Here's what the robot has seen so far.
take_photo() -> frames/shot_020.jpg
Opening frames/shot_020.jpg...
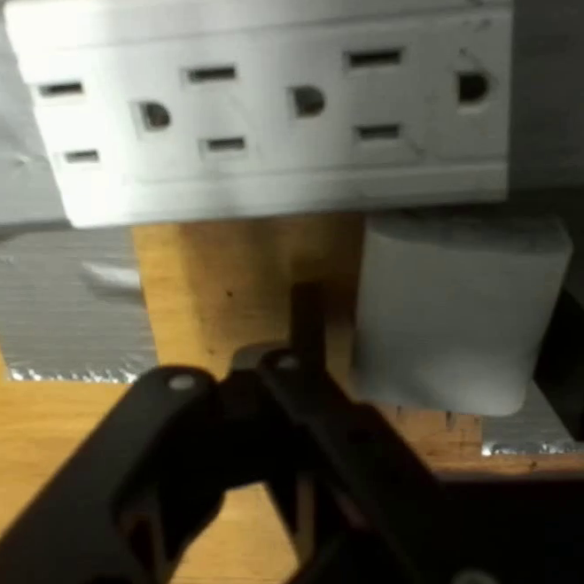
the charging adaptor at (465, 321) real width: 4.0 cm
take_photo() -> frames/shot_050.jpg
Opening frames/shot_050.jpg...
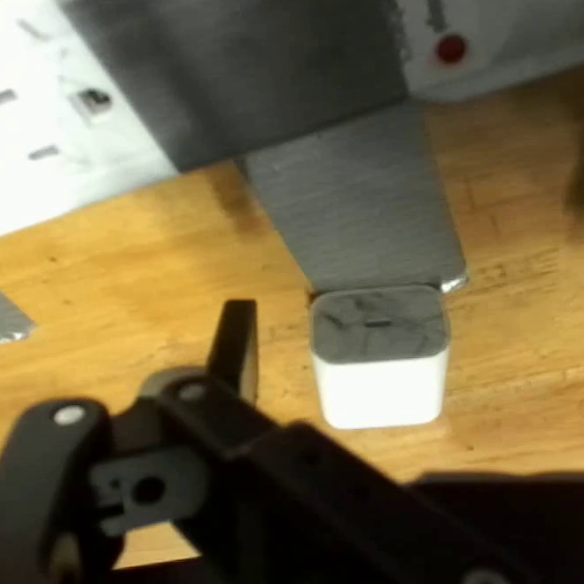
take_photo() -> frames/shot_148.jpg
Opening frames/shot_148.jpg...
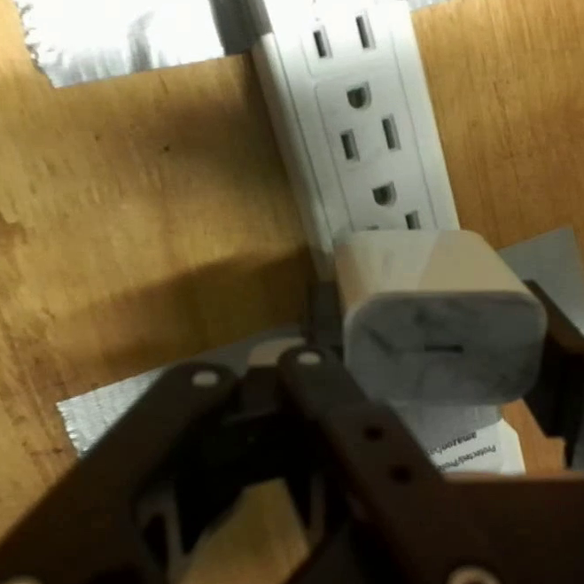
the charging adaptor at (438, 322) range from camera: 14.0 cm
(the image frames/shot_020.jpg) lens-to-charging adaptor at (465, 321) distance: 13.7 cm
